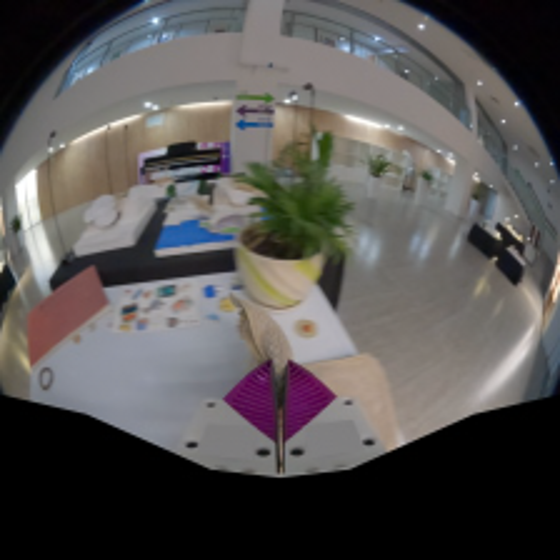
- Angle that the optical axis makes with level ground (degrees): 38
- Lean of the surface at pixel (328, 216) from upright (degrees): 9
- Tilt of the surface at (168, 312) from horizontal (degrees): 0
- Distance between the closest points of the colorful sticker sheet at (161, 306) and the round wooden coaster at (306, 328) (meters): 0.203
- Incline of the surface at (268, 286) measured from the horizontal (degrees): 83
